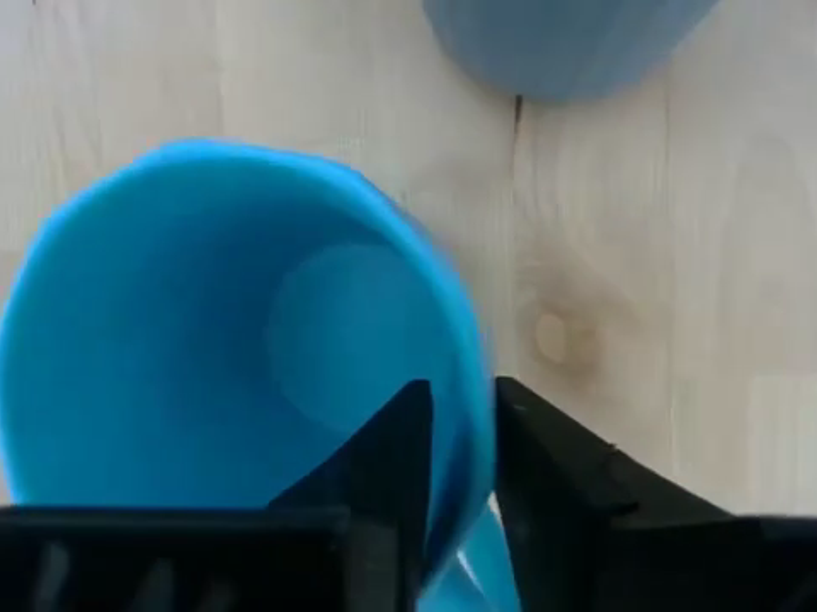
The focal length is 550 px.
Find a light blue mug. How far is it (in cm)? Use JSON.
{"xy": [237, 300], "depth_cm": 15.1}
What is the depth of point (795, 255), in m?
0.161
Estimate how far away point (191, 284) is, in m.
0.131
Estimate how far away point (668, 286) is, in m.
0.167
